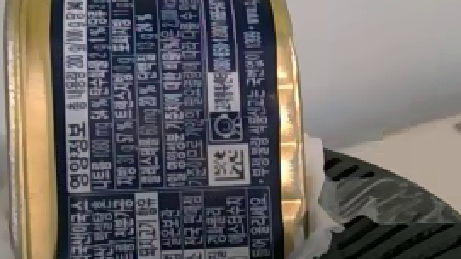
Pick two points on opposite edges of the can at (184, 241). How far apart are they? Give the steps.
Actual size ≈ 4.2 cm
Edge pixels: (16, 247), (295, 238)
Apparent size = √((295 - 16)² + (247 - 238)²) = 279 px
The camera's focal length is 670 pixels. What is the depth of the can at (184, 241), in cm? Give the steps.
Distance = focal length · actual size / apparent size = 670 · 4.2 / 279 = 10.1 cm
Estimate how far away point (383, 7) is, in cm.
61.1
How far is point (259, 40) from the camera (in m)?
0.105
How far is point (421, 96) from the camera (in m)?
0.697
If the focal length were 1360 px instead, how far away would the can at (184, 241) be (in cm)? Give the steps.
Distance = focal length · actual size / apparent size = 1360 · 4.2 / 279 = 20.5 cm
